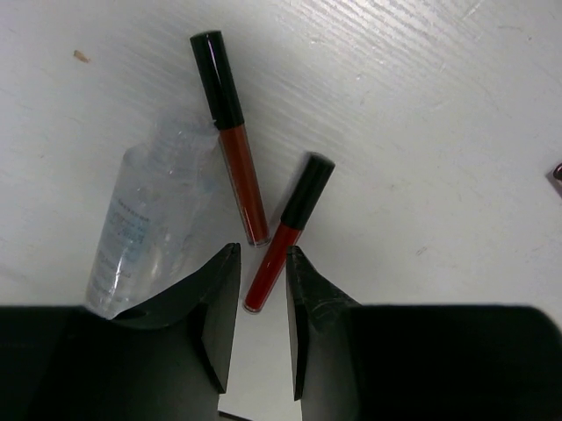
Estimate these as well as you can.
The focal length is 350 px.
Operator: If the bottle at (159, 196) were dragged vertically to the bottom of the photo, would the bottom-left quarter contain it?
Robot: yes
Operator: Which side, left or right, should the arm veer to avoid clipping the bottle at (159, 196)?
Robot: right
